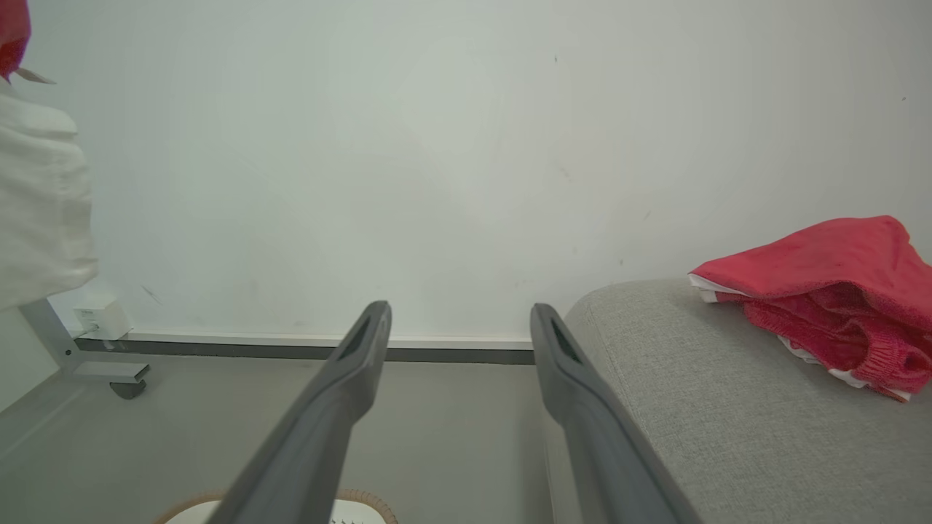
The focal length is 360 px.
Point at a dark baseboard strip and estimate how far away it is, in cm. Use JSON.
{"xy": [124, 346], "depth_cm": 85.8}
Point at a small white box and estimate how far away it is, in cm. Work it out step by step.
Pixel: (102, 317)
Edges: (82, 326), (123, 312)
Span in pixels = sqrt((123 - 82)**2 + (326 - 312)**2) = 43 px
True span ~ 9.5 cm
Distance from the camera = focal length * true span / span in pixels = 360 * 9.5 / 43 = 79.5 cm
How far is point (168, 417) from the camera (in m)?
0.712
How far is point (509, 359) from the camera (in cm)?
80.7
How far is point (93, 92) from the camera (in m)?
0.594
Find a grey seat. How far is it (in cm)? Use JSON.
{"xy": [788, 446], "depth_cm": 22.1}
